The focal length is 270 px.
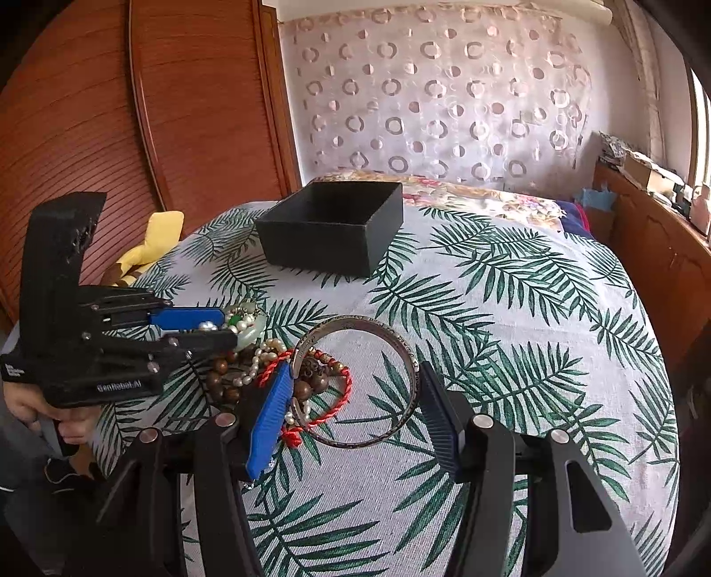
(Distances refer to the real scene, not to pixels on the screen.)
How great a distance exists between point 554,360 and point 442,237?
7.67 inches

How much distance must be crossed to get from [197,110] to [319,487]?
120.5 cm

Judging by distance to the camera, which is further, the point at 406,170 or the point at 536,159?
the point at 406,170

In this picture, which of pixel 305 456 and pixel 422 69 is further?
pixel 422 69

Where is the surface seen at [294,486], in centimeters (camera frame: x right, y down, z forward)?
(-3.4, 10.6, 12.6)

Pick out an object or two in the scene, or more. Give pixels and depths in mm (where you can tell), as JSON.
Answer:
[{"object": "silver bangle", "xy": [400, 351]}, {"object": "yellow cushion", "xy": [151, 244], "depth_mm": 551}, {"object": "round table", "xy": [511, 289], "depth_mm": 227}, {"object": "wooden wardrobe", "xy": [133, 133]}]

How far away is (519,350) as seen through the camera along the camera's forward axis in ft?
0.576

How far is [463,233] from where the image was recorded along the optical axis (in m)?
0.312

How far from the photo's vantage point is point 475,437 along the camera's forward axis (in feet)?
0.226

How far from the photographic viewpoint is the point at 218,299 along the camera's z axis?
0.881 feet

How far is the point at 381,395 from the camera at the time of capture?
0.552 feet

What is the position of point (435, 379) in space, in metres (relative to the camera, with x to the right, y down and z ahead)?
(0.031, 0.031, 0.099)

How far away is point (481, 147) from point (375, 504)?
2146 millimetres

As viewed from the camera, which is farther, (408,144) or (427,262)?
(408,144)

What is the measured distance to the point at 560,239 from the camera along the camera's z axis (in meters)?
0.284

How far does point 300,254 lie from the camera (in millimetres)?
274

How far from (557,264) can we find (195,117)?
119.4 cm

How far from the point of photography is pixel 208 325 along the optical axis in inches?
7.39
